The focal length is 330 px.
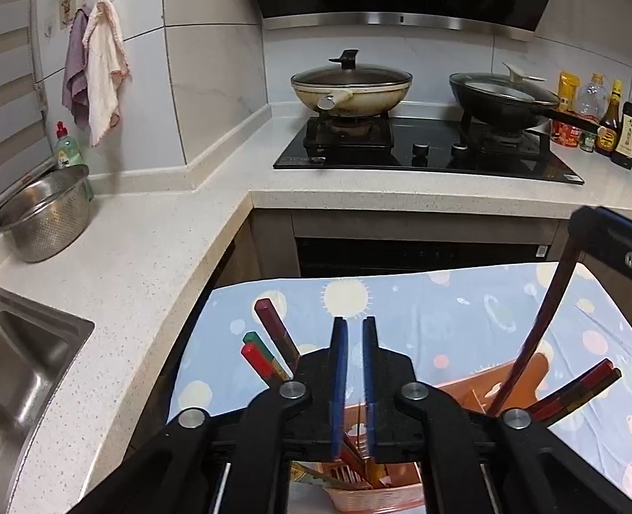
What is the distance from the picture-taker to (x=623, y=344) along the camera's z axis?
326mm

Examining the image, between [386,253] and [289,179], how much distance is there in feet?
0.862

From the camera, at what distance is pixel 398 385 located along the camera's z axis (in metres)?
0.085

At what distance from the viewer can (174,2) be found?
0.470 m

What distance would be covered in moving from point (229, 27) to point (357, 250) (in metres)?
0.698

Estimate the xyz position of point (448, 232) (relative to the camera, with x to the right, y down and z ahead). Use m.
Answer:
(0.275, -0.049, 0.643)

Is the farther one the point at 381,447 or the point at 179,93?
the point at 179,93

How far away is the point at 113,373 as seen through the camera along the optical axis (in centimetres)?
32.0

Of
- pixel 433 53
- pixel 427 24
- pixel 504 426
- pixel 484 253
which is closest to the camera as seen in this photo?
pixel 504 426

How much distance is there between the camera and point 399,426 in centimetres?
7.0

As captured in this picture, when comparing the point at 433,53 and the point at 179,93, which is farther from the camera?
the point at 433,53

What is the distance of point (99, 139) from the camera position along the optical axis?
0.536 m

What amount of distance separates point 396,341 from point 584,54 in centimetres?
124.4

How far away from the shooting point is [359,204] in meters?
0.629

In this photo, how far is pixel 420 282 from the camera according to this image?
456 mm

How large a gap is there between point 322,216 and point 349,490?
0.558 metres

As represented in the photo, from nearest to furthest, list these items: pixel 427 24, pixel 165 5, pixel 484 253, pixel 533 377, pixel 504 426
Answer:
pixel 504 426, pixel 533 377, pixel 165 5, pixel 484 253, pixel 427 24

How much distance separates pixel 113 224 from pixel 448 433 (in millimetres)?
711

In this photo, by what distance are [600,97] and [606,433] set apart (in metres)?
1.130

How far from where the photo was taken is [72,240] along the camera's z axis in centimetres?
55.6

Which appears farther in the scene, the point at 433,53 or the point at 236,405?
the point at 433,53

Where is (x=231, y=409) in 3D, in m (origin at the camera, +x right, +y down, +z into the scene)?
(-0.101, 0.177, 0.346)

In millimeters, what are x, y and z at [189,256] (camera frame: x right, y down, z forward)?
(-199, 1, 489)
